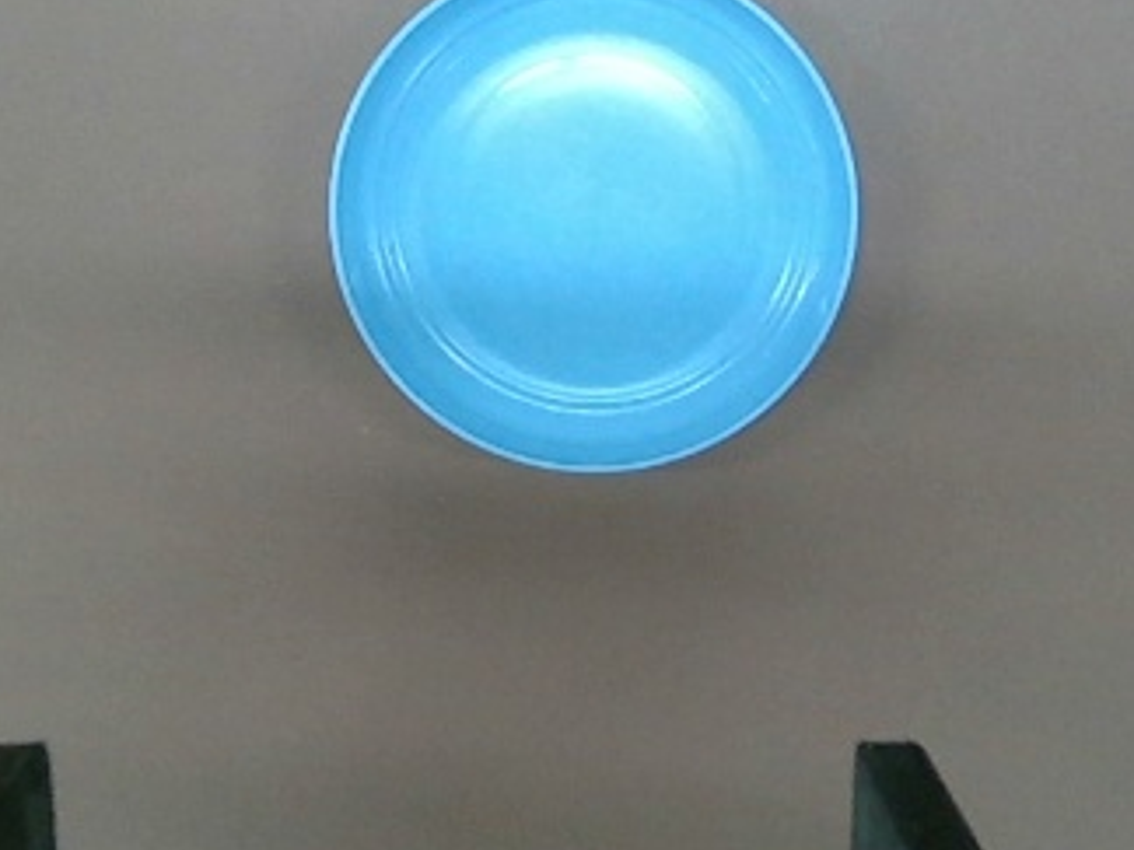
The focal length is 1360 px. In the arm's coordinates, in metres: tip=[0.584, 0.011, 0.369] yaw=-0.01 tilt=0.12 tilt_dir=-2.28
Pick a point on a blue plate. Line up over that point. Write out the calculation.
Blue plate: at (589, 183)
Going straight down, the gripper lands at: (593, 245)
Offset right in the picture ≈ -0.001 m
Offset up in the picture ≈ 0.024 m
Picture right, in the arm's axes = (cos(yaw), sin(yaw)) = (cos(-0.01), sin(-0.01)) = (1.000, -0.010)
Picture up, in the arm's axes = (-sin(yaw), cos(yaw)) = (0.010, 1.000)
Move = offset right × picture right + offset up × picture up = -0.001 × (1.000, -0.010) + 0.024 × (0.010, 1.000) = (-0.001, 0.024) m
Goal = tip + move = (0.584, 0.011) + (-0.001, 0.024) = (0.583, 0.035) m
Length of the move = √((-0.001)² + 0.024²) = 0.024 m
Already lined up (within 0.02 m)? 0.024 ≥ 0.02, so no
